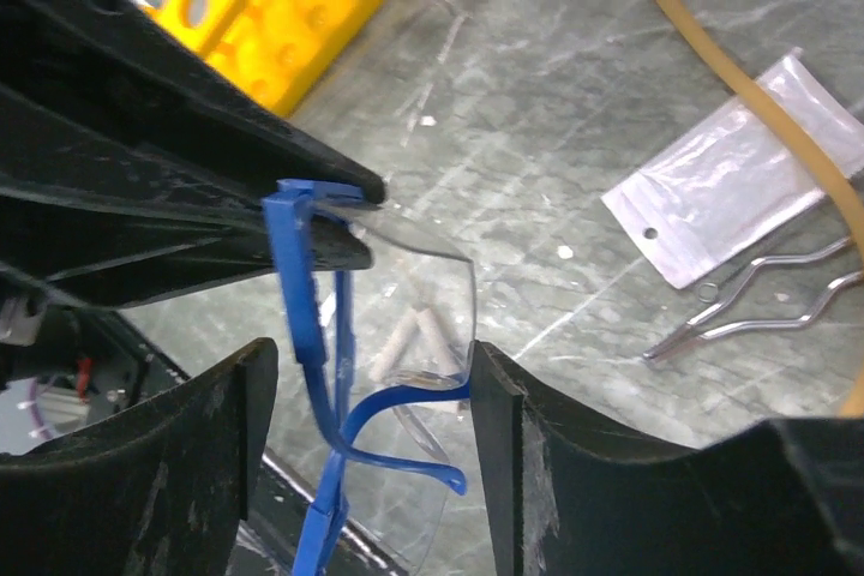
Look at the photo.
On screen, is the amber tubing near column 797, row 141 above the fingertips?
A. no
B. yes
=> B
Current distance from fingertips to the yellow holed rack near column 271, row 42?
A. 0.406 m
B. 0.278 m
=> B
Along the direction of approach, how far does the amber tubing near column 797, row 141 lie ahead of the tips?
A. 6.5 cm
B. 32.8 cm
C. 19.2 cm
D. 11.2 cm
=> D
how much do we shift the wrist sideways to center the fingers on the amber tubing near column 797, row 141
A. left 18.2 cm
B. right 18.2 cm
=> B
